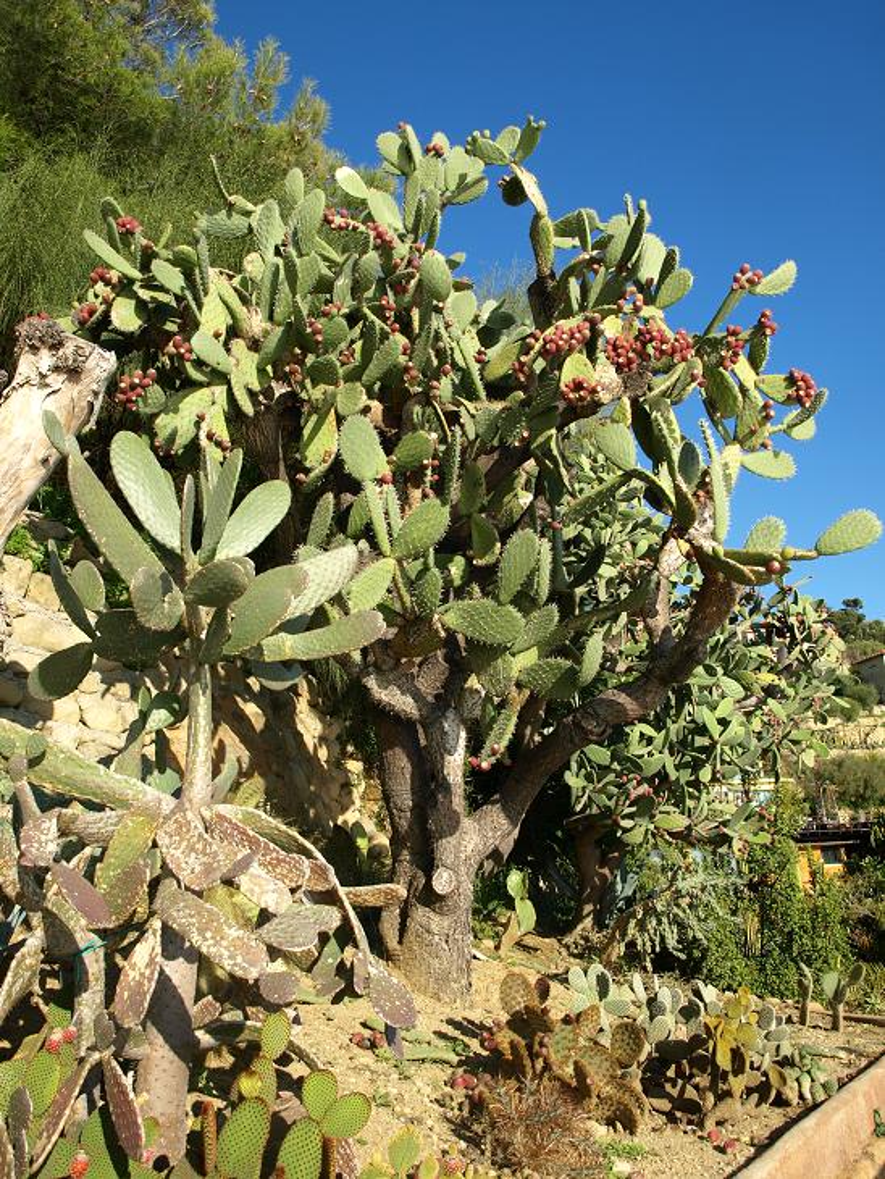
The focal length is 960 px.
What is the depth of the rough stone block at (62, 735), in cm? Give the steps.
Opposite edges: (42, 731), (82, 737)
True size ≈ 19.8 cm
Size in pixels = √((82 - 42)² + (737 - 731)²) = 40 px
Depth = focal length × true size / size in pixels = 960 × 19.8 / 40 = 475.2 cm
